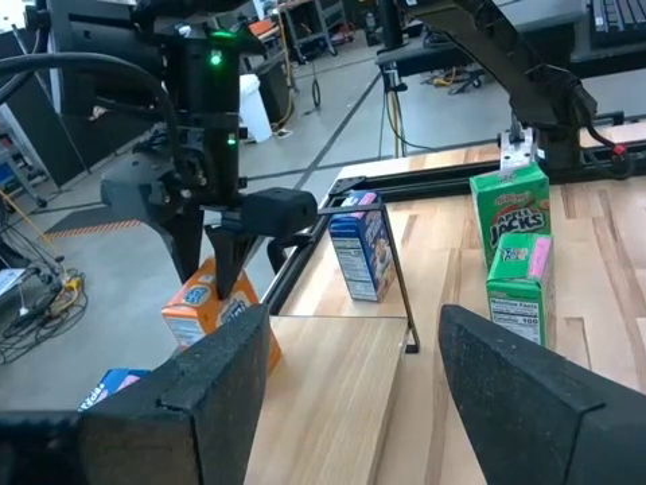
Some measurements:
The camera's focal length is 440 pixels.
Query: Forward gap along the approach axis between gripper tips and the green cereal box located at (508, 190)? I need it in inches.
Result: 14
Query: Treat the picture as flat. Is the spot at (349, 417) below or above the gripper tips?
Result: below
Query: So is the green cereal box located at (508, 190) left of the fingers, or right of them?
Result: right
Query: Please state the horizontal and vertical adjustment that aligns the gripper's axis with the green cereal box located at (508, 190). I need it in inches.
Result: 8 to the right and 2 down
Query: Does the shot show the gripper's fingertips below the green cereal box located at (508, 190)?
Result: yes
